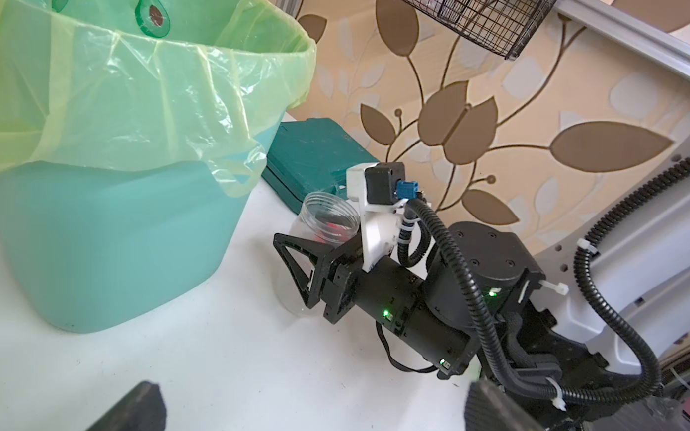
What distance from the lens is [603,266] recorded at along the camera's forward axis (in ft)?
0.921

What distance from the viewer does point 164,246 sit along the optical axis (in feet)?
0.837

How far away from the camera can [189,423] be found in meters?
0.272

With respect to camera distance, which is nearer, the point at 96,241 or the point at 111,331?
the point at 96,241

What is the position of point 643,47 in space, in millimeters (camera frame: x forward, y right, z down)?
(522, 432, -230)

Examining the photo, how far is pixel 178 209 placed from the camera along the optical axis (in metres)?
0.236

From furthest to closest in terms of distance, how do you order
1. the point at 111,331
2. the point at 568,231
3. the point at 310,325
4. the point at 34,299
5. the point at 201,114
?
the point at 568,231 → the point at 310,325 → the point at 111,331 → the point at 34,299 → the point at 201,114

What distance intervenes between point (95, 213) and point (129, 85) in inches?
3.48

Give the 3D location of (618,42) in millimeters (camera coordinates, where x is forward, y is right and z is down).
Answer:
(546, 417, -251)

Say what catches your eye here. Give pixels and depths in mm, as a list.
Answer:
- tall narrow jar (324, 222): 361 mm

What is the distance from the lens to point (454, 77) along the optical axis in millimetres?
670

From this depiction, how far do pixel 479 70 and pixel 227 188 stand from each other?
0.611m

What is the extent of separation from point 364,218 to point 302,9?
66.6 centimetres

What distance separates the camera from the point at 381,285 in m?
0.326

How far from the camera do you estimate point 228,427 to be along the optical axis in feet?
0.935

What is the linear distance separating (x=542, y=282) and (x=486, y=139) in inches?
17.58

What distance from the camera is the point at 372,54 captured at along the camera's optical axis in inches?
28.81

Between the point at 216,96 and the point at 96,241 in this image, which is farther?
the point at 96,241
